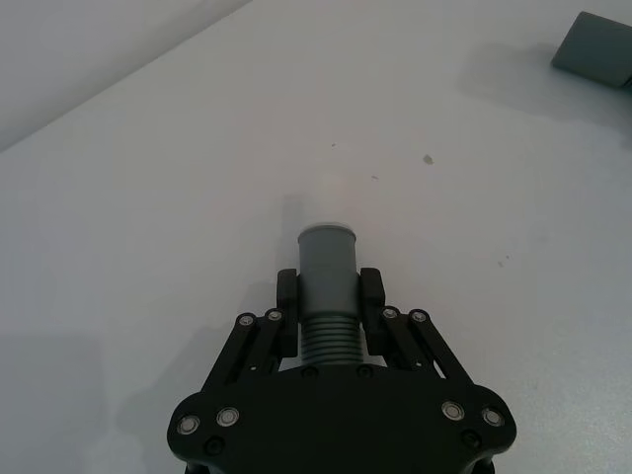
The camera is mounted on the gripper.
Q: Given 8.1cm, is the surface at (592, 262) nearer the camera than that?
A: Nope.
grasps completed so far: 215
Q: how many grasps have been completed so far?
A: 215 grasps
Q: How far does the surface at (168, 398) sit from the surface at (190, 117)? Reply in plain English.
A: Straight-line distance, the surface at (190, 117) to the surface at (168, 398): 15cm.
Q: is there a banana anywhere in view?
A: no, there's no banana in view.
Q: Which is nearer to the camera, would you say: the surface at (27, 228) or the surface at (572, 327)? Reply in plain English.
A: From the camera's viewpoint, the closer of the surface at (27, 228) and the surface at (572, 327) is the surface at (572, 327).
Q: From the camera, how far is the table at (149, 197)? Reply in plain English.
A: The z-distance from the camera to the table at (149, 197) is 20cm.
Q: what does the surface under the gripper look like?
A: it's a plain, pale surface with a few small dark marks on it.
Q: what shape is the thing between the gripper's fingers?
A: roughly a cylinder
